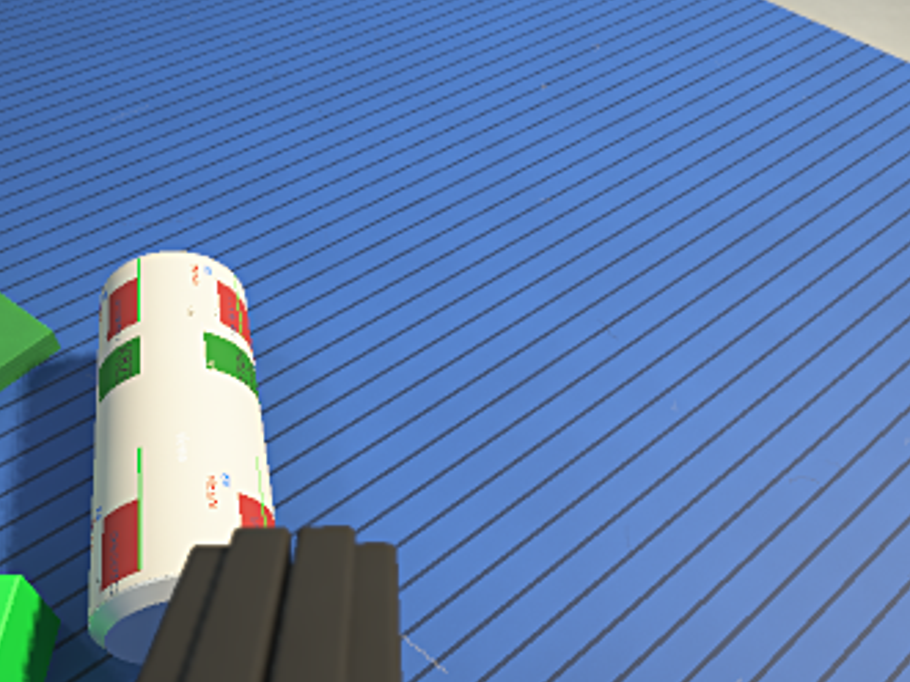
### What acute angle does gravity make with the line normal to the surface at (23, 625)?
about 90°

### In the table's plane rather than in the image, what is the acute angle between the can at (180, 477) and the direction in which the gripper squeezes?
about 79°

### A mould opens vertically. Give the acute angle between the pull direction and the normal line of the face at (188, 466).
about 14°

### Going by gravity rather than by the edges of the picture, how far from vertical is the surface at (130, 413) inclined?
about 67°

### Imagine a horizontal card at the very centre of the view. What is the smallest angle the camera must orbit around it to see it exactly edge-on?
about 48°

